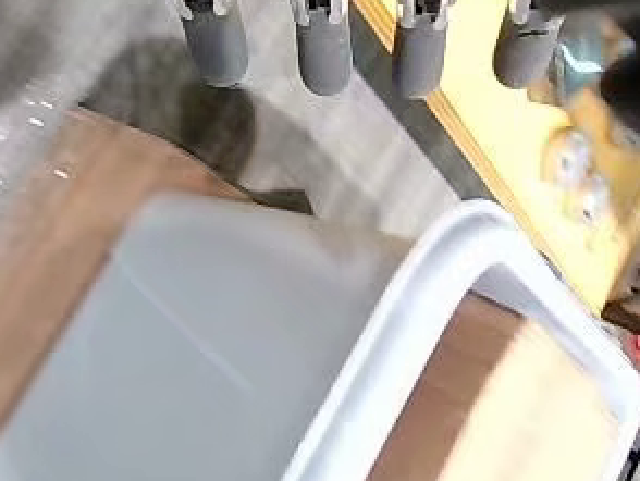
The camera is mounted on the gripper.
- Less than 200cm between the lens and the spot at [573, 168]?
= Yep
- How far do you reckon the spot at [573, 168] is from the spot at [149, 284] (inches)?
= 25.7
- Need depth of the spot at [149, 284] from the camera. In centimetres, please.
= 43.7
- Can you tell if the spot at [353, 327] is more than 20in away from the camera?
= Nope
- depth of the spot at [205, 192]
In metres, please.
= 0.470
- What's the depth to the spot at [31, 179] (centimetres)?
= 57.4
